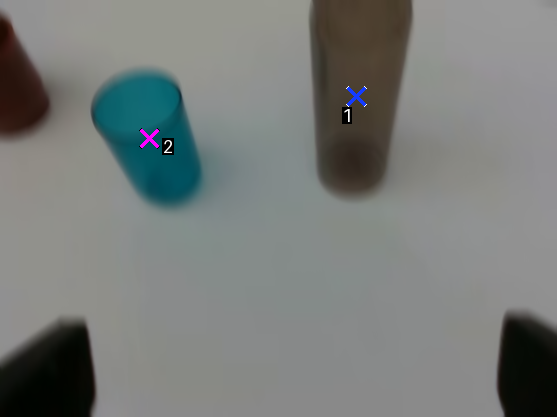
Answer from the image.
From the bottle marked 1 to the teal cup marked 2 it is 15.0cm.
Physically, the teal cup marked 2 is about 11.2cm in length.
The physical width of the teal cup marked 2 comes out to 6.4cm.
